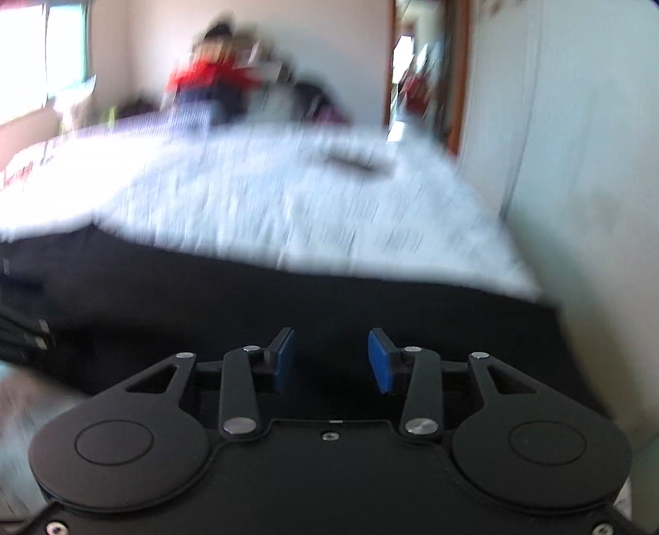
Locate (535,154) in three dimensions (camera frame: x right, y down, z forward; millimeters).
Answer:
(508, -291, 621)

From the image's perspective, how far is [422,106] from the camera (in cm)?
362.7

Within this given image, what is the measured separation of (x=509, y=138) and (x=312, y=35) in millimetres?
2024

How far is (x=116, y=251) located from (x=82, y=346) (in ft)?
0.441

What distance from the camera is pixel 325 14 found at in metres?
1.826

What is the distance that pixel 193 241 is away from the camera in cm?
29.2

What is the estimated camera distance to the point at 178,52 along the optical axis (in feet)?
6.655

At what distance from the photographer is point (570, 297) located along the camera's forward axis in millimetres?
463

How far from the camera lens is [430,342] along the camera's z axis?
0.182 m

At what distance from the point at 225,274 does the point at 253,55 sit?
7.277 feet

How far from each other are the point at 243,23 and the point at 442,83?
247.9cm

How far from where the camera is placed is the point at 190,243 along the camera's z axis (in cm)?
28.9

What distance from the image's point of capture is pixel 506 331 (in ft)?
0.605

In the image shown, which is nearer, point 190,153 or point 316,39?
point 190,153

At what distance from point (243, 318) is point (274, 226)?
13.1 cm

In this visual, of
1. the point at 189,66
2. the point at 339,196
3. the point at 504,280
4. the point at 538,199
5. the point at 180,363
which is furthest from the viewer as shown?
the point at 189,66

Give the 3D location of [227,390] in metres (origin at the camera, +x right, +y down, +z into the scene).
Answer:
(-0.027, 0.030, 0.068)

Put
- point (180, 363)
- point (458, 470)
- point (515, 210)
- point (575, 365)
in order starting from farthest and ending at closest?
point (515, 210) > point (575, 365) > point (180, 363) > point (458, 470)

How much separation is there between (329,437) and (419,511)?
0.024 m

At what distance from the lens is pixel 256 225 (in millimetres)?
312

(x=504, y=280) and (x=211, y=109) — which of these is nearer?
(x=504, y=280)

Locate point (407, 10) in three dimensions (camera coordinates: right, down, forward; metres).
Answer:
(0.933, -3.353, 2.841)

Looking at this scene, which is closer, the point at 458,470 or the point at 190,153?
the point at 458,470
